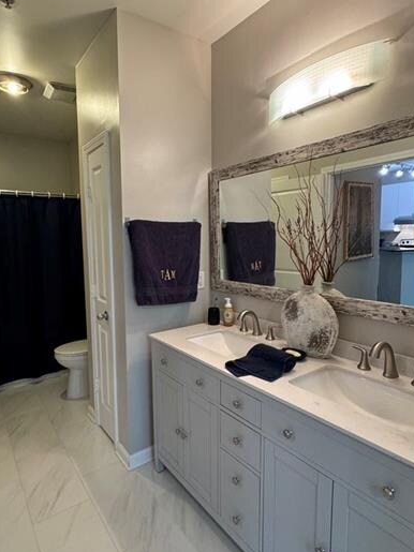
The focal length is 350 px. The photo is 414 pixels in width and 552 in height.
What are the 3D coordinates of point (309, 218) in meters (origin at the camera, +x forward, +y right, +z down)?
(1.72, 0.49, -0.28)

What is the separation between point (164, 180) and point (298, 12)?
104 centimetres

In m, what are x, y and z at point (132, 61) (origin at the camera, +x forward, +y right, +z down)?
(1.86, -0.41, -1.16)

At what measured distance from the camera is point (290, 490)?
1236 mm

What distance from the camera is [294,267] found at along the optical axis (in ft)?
5.87

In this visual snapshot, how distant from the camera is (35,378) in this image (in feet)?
10.7

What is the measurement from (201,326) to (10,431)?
5.31 feet

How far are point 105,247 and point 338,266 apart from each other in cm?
132

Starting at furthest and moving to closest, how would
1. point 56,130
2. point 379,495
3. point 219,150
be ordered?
1. point 56,130
2. point 219,150
3. point 379,495

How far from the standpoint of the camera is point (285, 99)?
1.71 metres

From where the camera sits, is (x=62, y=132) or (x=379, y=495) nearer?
(x=379, y=495)

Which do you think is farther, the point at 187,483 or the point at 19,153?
the point at 19,153

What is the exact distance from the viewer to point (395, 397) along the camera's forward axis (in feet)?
4.31

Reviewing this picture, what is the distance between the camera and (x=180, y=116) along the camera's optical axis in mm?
2069

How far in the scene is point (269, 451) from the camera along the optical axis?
4.29ft

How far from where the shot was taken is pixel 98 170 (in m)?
2.16

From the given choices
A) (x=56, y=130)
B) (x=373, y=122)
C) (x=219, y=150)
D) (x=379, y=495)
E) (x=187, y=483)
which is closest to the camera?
(x=379, y=495)

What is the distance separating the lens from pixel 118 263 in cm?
200

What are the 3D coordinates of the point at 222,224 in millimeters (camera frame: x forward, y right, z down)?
(2179, 89, -321)

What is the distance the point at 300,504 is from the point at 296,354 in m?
0.57

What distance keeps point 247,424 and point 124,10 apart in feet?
6.99

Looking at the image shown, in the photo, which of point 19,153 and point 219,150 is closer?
point 219,150

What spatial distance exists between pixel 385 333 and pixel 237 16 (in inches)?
71.2
